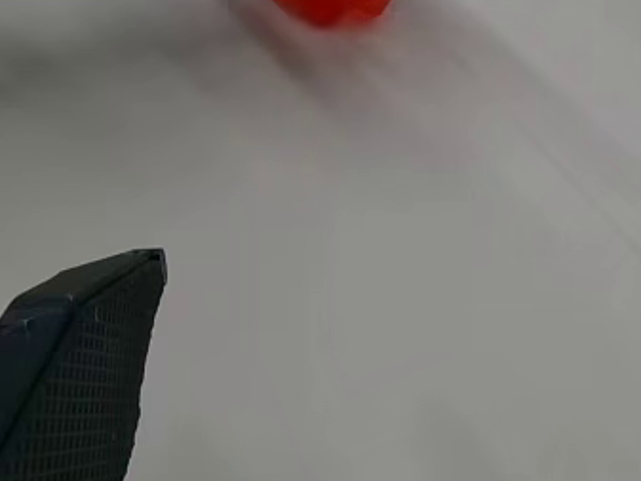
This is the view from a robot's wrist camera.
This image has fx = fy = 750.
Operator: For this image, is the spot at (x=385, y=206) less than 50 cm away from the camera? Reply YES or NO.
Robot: YES.
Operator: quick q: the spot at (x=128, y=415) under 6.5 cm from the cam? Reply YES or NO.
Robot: NO.
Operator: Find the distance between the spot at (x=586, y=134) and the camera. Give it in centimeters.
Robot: Around 35.2 cm.
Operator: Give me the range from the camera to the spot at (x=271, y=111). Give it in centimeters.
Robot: Around 31.6 cm.
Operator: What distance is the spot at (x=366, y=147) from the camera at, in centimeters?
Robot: Around 31.7 cm.
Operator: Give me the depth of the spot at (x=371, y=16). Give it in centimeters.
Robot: Around 33.8 cm.
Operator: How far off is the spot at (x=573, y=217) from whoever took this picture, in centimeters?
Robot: Around 31.7 cm.
